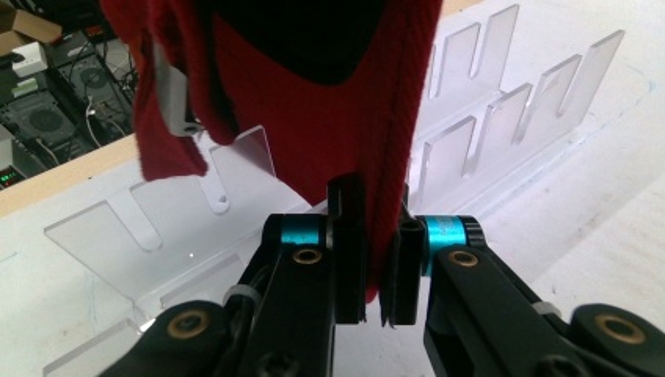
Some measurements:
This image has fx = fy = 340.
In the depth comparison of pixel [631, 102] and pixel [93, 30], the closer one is pixel [631, 102].
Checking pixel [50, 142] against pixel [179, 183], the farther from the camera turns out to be pixel [50, 142].
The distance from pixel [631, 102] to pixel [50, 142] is 151.1 cm.
